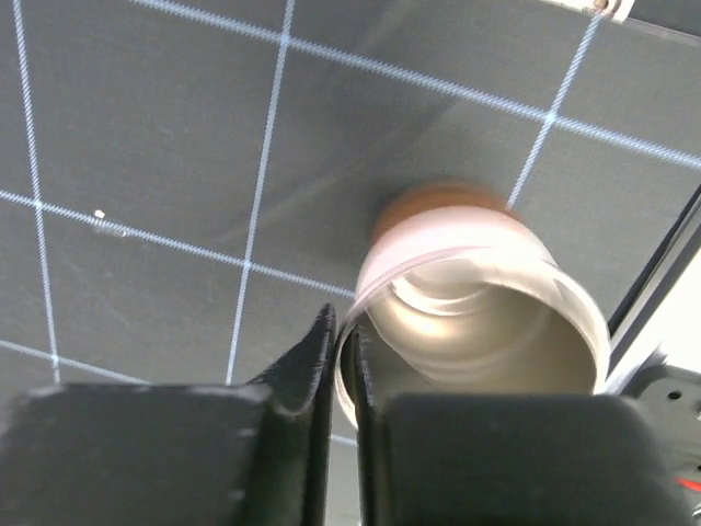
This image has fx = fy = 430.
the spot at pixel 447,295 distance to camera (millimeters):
176
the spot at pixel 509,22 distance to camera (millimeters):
158
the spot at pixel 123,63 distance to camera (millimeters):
181
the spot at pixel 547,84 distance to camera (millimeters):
166
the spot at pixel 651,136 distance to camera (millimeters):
170
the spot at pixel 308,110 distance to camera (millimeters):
181
